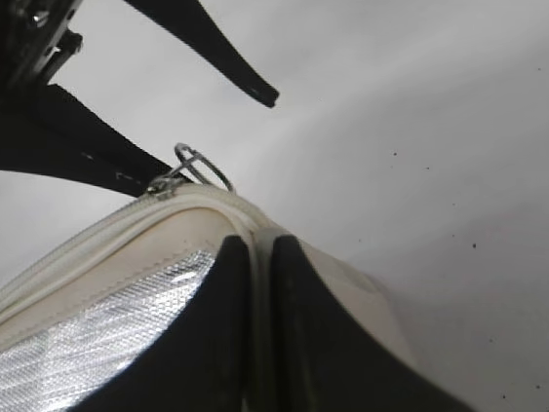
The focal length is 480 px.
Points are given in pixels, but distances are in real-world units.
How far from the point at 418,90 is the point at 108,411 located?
231 millimetres

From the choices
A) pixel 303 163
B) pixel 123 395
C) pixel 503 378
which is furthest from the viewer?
pixel 303 163

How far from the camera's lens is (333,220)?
0.256 metres

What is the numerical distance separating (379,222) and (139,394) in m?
0.194

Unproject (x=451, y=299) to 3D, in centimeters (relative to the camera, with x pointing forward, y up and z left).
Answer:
(21.6, -4.1, -7.8)

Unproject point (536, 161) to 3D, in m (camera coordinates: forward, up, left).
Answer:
(0.212, 0.020, -0.115)

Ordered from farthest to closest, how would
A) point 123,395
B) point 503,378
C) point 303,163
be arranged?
point 303,163 → point 503,378 → point 123,395

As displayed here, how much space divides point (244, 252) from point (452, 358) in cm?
14.2

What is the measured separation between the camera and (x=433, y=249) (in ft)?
0.743

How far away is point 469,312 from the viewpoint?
0.211 m

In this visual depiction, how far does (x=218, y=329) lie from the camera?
80mm

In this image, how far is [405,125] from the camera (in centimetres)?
25.0

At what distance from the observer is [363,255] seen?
0.797ft

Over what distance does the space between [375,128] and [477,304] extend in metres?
0.102

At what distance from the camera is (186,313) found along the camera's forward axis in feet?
0.280

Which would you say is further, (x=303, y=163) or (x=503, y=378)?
(x=303, y=163)

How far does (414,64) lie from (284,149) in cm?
8.6

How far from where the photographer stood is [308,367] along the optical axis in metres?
0.069

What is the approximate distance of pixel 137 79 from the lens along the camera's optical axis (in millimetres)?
373

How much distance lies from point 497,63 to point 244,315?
0.666 feet

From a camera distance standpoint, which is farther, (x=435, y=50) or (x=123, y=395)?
(x=435, y=50)

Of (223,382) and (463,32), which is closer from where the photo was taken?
(223,382)

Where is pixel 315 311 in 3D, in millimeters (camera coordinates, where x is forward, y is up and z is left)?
(86, -18, -7)
